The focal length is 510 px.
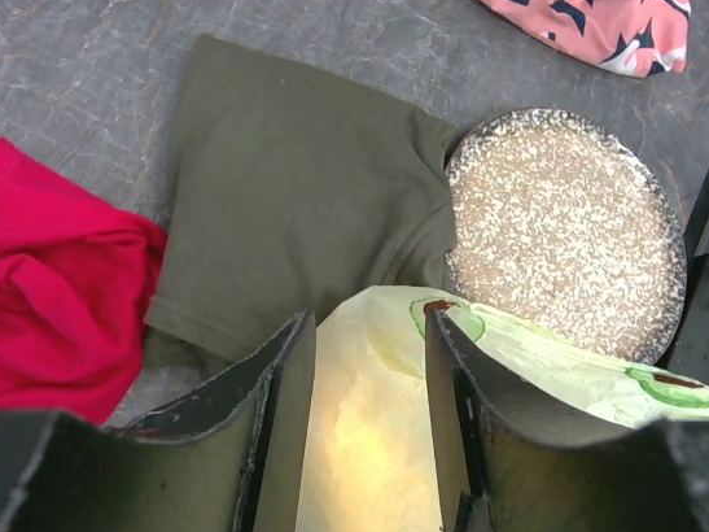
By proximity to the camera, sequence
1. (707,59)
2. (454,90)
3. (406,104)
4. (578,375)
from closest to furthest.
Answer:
(578,375), (406,104), (454,90), (707,59)

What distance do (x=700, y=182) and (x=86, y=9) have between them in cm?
63.7

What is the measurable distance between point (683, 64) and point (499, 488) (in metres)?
0.640

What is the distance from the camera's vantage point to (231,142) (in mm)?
381

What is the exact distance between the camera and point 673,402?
0.705 feet

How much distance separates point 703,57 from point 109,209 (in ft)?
2.227

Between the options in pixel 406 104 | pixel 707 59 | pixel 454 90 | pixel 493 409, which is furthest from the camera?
pixel 707 59

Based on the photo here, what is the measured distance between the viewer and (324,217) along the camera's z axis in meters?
0.391

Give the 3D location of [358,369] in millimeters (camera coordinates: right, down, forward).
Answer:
(2, 55, 272)

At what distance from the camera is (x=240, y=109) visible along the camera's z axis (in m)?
0.389

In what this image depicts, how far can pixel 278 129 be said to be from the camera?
0.396 metres

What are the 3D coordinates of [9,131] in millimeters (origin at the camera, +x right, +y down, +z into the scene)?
(-256, -100, 383)

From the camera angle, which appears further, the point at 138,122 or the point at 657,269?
the point at 657,269

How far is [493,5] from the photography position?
508 mm

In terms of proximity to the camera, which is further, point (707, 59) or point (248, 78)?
point (707, 59)

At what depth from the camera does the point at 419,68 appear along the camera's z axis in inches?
19.12

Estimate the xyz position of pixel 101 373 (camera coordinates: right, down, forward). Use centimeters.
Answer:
(-16.7, 7.1, 34.3)

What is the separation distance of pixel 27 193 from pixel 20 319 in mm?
83

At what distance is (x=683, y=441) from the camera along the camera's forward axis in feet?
0.106

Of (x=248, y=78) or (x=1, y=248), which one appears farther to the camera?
(x=248, y=78)

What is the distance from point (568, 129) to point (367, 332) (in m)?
0.340

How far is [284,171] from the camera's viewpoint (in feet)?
1.282

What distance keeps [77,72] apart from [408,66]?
0.285 meters
